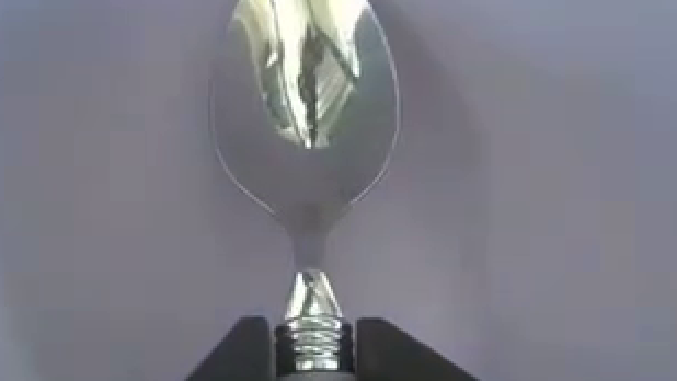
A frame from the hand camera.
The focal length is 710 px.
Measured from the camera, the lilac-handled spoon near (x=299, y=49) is 123 millimeters away.
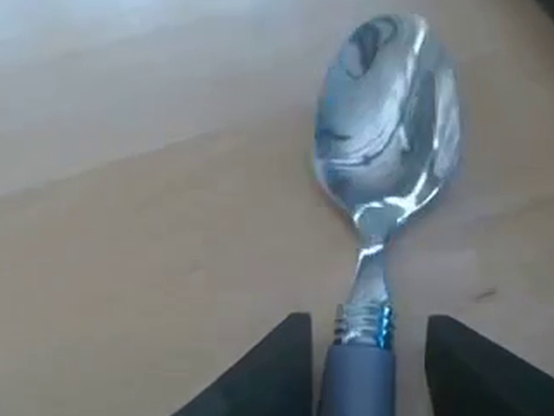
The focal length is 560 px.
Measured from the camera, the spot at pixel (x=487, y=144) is 132 millimeters away.
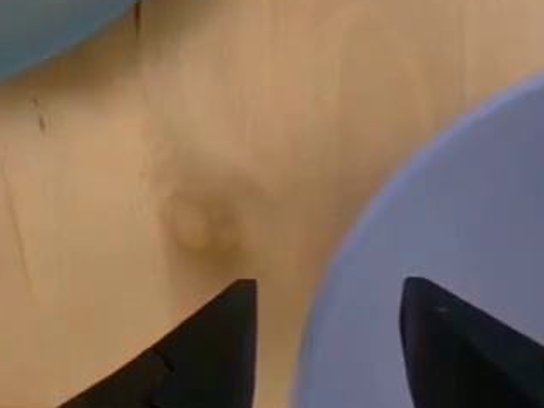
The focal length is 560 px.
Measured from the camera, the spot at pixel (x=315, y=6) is 189 millimeters away.
